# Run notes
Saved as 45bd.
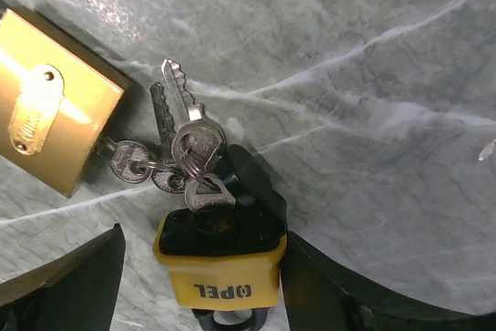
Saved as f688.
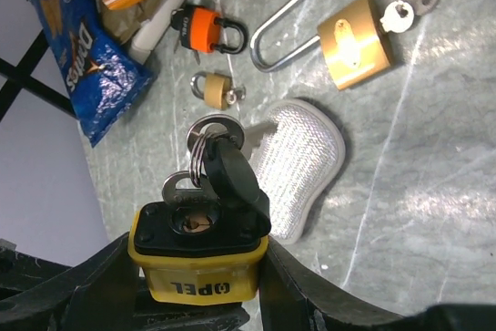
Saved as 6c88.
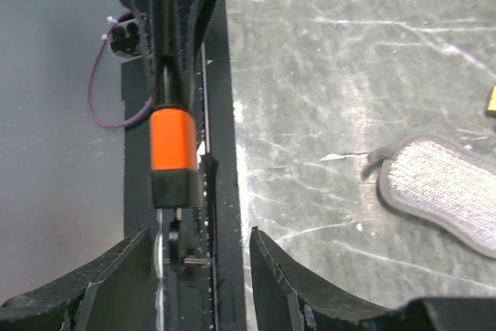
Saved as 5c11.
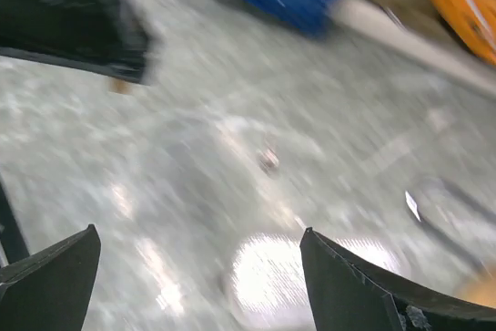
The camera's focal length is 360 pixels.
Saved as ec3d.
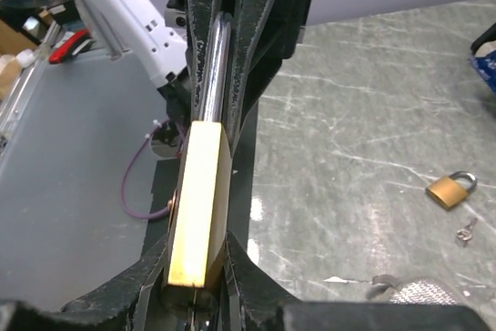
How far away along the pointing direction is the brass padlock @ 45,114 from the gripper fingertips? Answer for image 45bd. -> Along the gripper's pointing direction, the brass padlock @ 45,114 lies ahead of the fingertips by 2.1 cm.
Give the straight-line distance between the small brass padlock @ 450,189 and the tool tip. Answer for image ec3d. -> From the end effector fingertips to the small brass padlock @ 450,189 it is 42.7 cm.
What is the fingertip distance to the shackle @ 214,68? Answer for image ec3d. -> The straight-line distance between the gripper tips and the shackle @ 214,68 is 6.8 cm.
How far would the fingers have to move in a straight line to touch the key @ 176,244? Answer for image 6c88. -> The key @ 176,244 lies roughly 1.3 cm from the fingertips.
